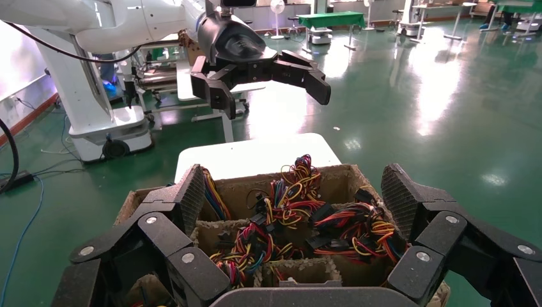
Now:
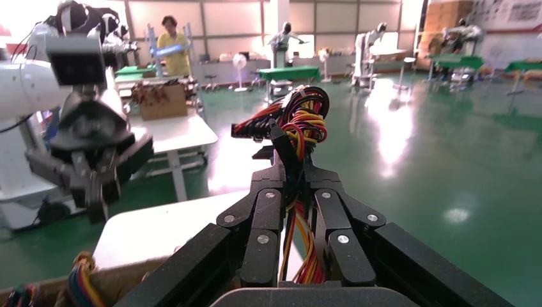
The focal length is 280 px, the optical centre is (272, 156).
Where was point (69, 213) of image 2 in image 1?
[129, 150]
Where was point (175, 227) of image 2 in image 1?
[241, 161]
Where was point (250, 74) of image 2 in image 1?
[287, 20]
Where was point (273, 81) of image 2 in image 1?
[312, 28]
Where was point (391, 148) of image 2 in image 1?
[433, 104]
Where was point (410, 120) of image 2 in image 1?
[458, 74]
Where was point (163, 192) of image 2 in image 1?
[211, 136]
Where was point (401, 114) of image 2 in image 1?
[450, 67]
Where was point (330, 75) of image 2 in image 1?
[374, 22]
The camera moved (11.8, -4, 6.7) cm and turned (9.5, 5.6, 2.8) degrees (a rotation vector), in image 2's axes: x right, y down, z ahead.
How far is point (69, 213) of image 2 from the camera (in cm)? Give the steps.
Match in image 1: (129, 150)
Lens distortion: small
With the camera's turn undone = (129, 150) rotated by (-9.5, -5.6, -2.8) degrees = (91, 206)
Shift in x = 91 - 69 = 22 px
Pixels from centre = 91 - 272 = -181 px
Depth = (focal length × move right - pixels from centre × move ahead) / shift = (280 × 11.8 - (-181) × 6.7) / 22 = (3304 - (-1212.7)) / 22 = 4516.7 / 22 = 205.3 cm
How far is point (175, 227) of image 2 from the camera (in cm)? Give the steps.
Match in image 1: (241, 161)
Lens distortion: small
With the camera's turn undone = (241, 161) rotated by (-9.5, -5.6, -2.8) degrees = (214, 211)
Shift in x = 214 - 175 = 39 px
Pixels from centre = 214 - 272 = -58 px
Depth = (focal length × move right - pixels from centre × move ahead) / shift = (280 × 11.8 - (-58) × 6.7) / 39 = (3304 - (-388.6)) / 39 = 3692.6 / 39 = 94.7 cm
